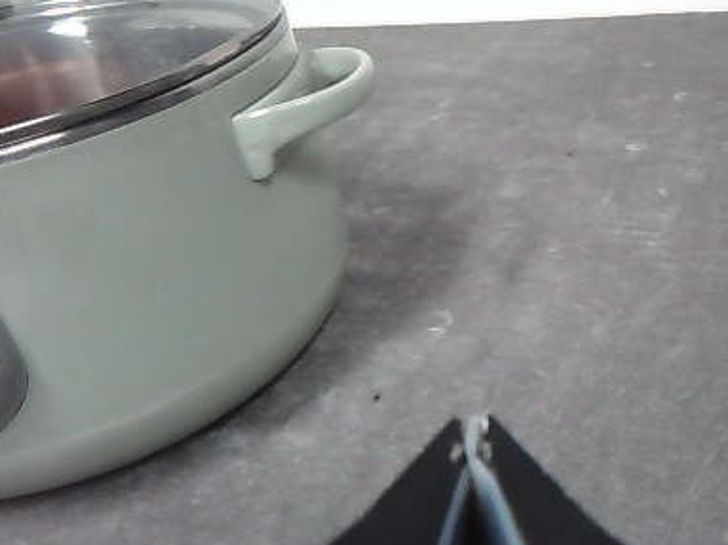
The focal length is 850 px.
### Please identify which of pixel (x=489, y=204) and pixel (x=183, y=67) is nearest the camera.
pixel (x=183, y=67)

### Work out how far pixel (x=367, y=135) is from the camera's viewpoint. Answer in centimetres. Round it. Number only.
60

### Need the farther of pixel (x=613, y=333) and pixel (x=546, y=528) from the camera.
pixel (x=613, y=333)

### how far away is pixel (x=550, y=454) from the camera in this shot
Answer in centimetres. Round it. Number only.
30

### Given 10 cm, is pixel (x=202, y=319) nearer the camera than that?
No

